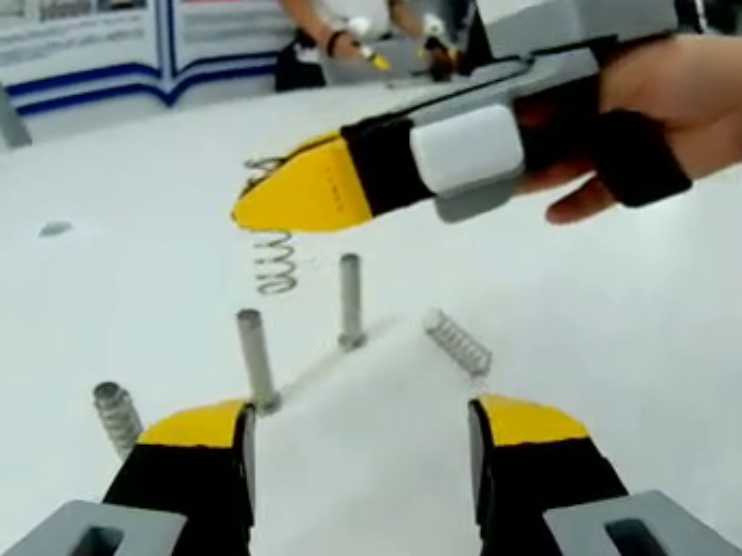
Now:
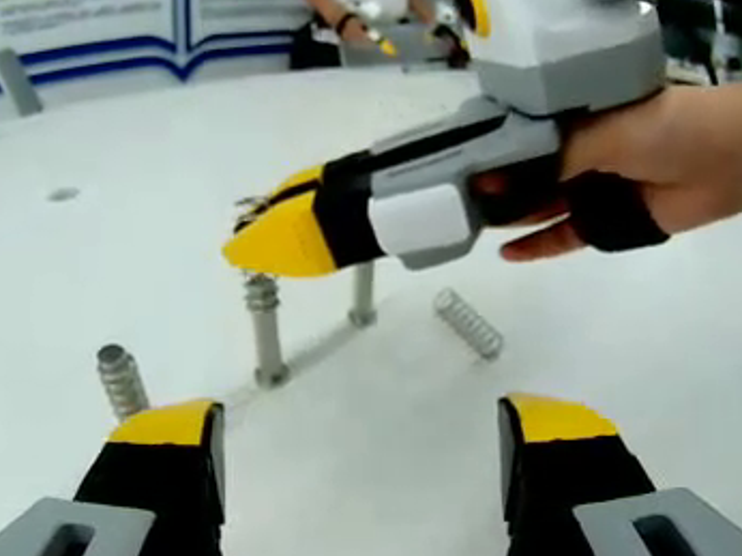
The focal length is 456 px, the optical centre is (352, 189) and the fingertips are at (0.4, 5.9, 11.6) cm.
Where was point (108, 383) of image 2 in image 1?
[105, 418]
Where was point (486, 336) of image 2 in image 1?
[474, 353]
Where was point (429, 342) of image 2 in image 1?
[419, 362]
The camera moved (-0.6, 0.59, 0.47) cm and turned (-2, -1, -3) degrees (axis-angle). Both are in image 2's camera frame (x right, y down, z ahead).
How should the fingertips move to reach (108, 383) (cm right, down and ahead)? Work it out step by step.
Same point in image 1: (105, 418)
Lens distortion: too large to triangulate
Estimated depth ≈ 13.9 cm
Right of the camera ≈ -9.0 cm
Down from the camera ≈ 7.1 cm
Offset = (right, down, depth) - fingertips = (-9.0, 7.1, 13.9) - (0.4, 5.9, 11.6) = (-9.4, 1.2, 2.3) cm
Would the fingertips close on that exact spot? no
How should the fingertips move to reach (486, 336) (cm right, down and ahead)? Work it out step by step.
Same point in image 1: (474, 353)
Lens distortion: too large to triangulate
Estimated depth ≈ 23.1 cm
Right of the camera ≈ 7.3 cm
Down from the camera ≈ 8.0 cm
Offset = (right, down, depth) - fingertips = (7.3, 8.0, 23.1) - (0.4, 5.9, 11.6) = (6.9, 2.1, 11.5) cm
Would the fingertips close on that exact spot? no
